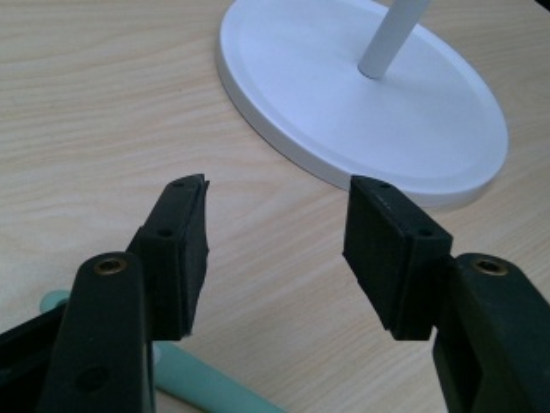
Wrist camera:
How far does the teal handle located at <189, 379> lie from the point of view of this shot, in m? Approx. 0.126 metres
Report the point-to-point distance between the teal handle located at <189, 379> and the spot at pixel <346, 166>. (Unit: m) Approx. 0.128 metres
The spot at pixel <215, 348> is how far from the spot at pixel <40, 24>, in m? Approx. 0.205 metres
